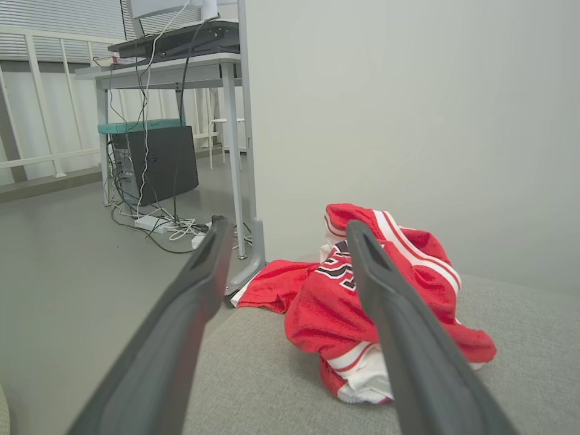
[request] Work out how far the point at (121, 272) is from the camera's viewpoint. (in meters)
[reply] Estimated at 1.259 meters.
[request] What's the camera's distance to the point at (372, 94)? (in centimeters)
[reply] Somewhere near 69.5 centimeters.
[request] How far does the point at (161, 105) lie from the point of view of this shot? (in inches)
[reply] It's 94.1 inches away.
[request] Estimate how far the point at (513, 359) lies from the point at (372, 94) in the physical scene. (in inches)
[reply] Roughly 23.7 inches.
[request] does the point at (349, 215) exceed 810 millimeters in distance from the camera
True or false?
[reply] False.
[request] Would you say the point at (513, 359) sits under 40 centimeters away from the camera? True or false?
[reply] True.
